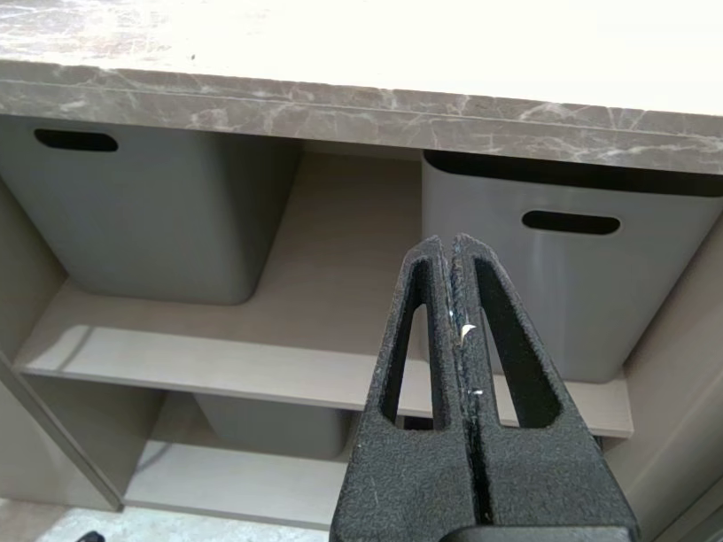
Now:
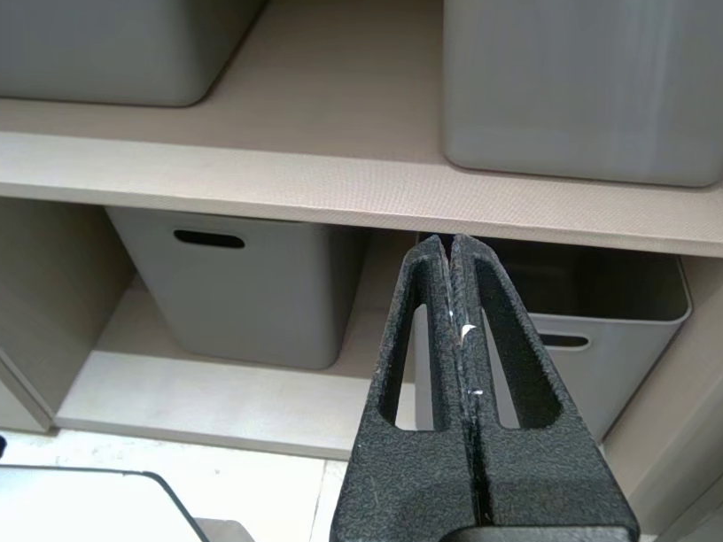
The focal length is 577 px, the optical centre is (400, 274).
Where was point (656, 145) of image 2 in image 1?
[567, 360]
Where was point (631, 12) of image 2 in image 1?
[541, 304]
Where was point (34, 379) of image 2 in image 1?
[111, 475]
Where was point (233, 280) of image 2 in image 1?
[268, 404]
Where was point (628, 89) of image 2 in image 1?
[545, 335]
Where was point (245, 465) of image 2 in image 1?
[273, 537]
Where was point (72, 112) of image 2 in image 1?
[161, 306]
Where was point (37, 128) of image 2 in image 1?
[138, 321]
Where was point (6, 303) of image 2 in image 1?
[98, 424]
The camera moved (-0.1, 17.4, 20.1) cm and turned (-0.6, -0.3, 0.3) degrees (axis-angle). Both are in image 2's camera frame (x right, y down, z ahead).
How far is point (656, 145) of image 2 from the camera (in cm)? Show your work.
Same point in image 1: (567, 360)
Lens distortion: small
Without the rotation = (567, 360) rotated by (0.6, 0.3, -0.3) degrees = (570, 353)
Disparity in y = 353 − 145 = 208 px
Pixels from centre = 353 − 274 = 79 px
Depth = (focal length × move down − pixels from centre × move ahead) ÷ disparity = (577 × 17.4 − 79 × 20.1) ÷ 208 = (10039.8 − 1587.9) ÷ 208 = 8451.9 ÷ 208 = 40.6 cm
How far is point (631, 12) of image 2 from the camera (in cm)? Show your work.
Same point in image 1: (541, 304)
Lens distortion: small
Without the rotation = (541, 304) rotated by (0.6, 0.3, -0.3) degrees = (544, 297)
Disparity in y = 297 − 12 = 285 px
Pixels from centre = 297 − 274 = 23 px
Depth = (focal length × move down − pixels from centre × move ahead) ÷ disparity = (577 × 17.4 − 23 × 20.1) ÷ 285 = (10039.8 − 462.3) ÷ 285 = 9577.5 ÷ 285 = 33.6 cm
